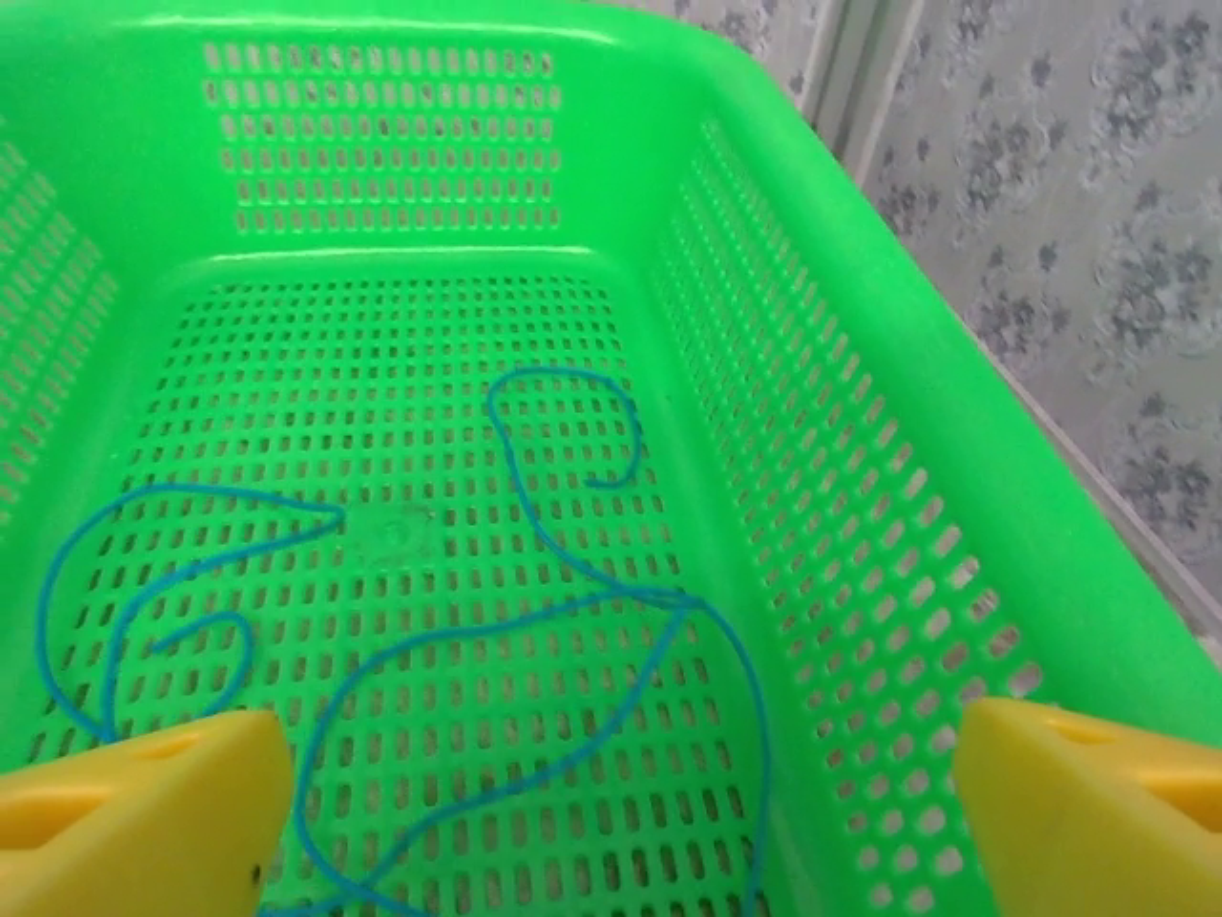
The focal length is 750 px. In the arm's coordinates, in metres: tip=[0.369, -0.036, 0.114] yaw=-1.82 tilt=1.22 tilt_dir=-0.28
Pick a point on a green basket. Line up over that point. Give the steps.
Green basket: at (917, 497)
Where the gripper would land: below the picture
Offset right in the picture ≈ 0.063 m
Offset up in the picture ≈ 0.060 m
Picture right, in the arm's axes = (cos(yaw), sin(yaw)) = (cos(-1.82), sin(-1.82)) = (-0.247, -0.969)
Picture up, in the arm's axes = (-sin(yaw), cos(yaw)) = (0.969, -0.247)
Move = offset right · picture right + offset up · picture up = 0.063 · (-0.247, -0.969) + 0.060 · (0.969, -0.247) = (0.043, -0.076) m
New position = tip + move = (0.369, -0.036) + (0.043, -0.076) = (0.412, -0.112) m
Distance to move = √(0.043² + (-0.076)²) = 0.087 m
Lined up to begin with (within 0.02 m)? 0.087 ≥ 0.02, so no
